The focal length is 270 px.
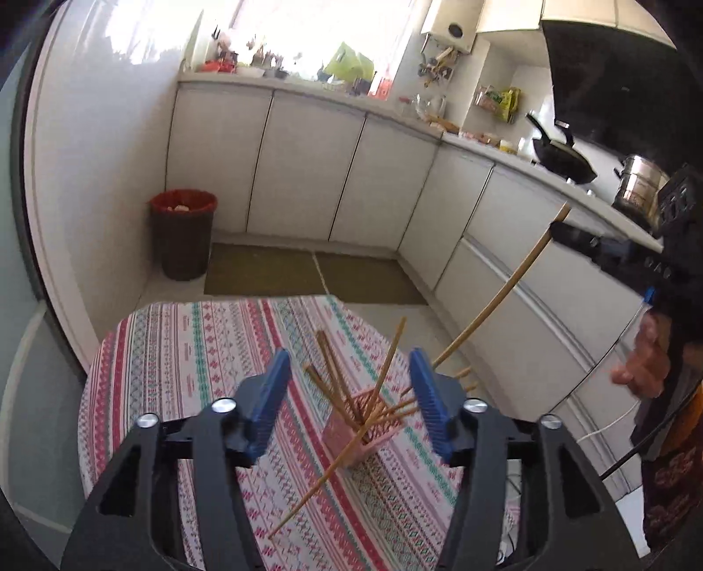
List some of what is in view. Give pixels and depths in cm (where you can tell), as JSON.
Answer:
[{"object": "pink holder", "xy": [349, 451]}, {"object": "striped cloth", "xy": [184, 351], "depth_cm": 40.5}]

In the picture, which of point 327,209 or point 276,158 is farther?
point 327,209

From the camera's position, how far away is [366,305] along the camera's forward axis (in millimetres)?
1129

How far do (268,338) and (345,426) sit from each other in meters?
0.26

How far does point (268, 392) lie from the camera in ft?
0.28

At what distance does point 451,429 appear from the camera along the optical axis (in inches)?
2.59

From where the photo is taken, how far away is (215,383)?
0.38m

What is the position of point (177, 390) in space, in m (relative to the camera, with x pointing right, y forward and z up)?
(-0.276, 0.343, -0.162)

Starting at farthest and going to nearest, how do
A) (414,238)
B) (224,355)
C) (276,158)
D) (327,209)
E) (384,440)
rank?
(414,238) > (327,209) > (276,158) > (224,355) > (384,440)

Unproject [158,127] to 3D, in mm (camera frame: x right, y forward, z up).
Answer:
(-664, 631, 555)

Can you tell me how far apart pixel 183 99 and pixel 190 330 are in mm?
906

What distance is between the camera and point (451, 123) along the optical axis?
1.23 metres

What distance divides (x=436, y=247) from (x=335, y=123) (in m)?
0.70

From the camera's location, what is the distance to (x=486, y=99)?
3.766 feet

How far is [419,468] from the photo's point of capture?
35.9cm

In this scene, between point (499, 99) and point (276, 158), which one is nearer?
point (276, 158)

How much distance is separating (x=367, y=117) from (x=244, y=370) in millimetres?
1051

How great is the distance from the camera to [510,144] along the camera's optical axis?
116.4 centimetres
